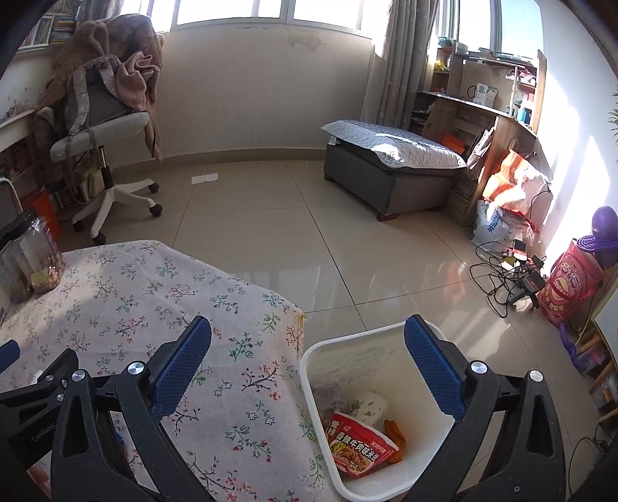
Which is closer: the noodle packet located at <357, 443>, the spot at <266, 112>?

The noodle packet located at <357, 443>

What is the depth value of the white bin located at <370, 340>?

304 mm

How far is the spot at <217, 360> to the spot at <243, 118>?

1617 mm

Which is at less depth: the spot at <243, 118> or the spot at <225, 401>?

The spot at <225, 401>

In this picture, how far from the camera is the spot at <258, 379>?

229 mm

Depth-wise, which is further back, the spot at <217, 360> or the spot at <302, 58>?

The spot at <302, 58>

